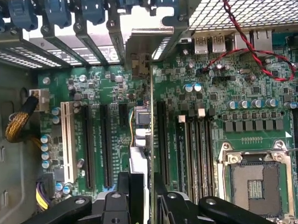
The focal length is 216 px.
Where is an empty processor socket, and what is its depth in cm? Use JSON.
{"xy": [254, 184], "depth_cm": 22.7}
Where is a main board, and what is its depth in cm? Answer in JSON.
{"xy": [221, 90], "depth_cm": 23.2}
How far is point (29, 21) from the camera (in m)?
0.121
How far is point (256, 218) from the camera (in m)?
0.080
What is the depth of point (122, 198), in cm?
9.8
